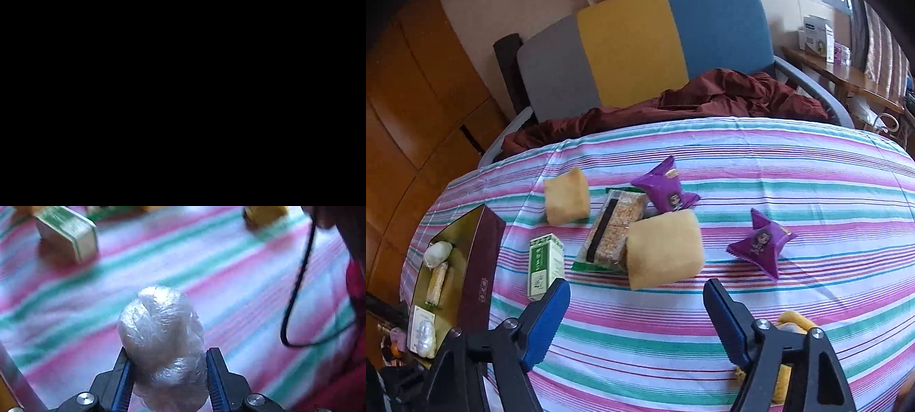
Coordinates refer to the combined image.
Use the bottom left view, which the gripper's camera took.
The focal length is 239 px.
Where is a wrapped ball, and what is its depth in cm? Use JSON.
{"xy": [163, 349], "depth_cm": 10.5}
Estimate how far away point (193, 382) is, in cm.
10.9
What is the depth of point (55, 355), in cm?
16.7
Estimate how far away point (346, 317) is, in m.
0.21
